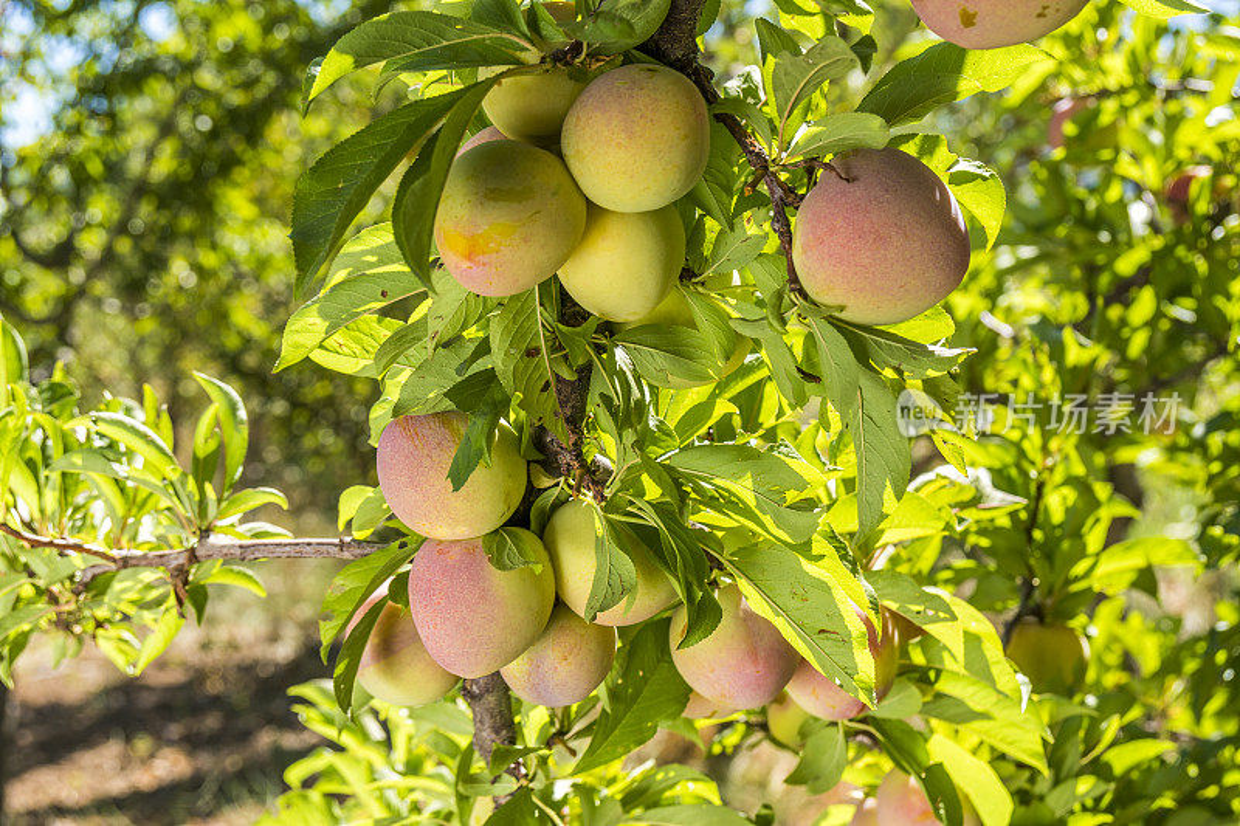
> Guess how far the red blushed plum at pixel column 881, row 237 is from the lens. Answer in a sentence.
The red blushed plum at pixel column 881, row 237 has a depth from the camera of 387 millimeters.
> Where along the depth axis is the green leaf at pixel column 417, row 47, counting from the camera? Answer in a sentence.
The photo places the green leaf at pixel column 417, row 47 at a depth of 366 millimeters.
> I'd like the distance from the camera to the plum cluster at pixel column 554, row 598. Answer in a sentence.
The estimated depth of the plum cluster at pixel column 554, row 598 from the camera is 479 millimeters.
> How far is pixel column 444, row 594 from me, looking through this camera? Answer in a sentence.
Relative to the camera, pixel column 444, row 594 sits at a depth of 464 millimeters.
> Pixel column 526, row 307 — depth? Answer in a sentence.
The camera is separated from pixel column 526, row 307 by 426 millimeters.
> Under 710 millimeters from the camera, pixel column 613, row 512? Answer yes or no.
yes
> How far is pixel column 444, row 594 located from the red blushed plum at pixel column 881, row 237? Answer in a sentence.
A string stretched from pixel column 444, row 594 to the red blushed plum at pixel column 881, row 237 would measure 199 millimeters.
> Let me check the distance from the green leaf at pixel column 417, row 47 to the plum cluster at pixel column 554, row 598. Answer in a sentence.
The distance from the green leaf at pixel column 417, row 47 to the plum cluster at pixel column 554, row 598 is 209 millimeters.
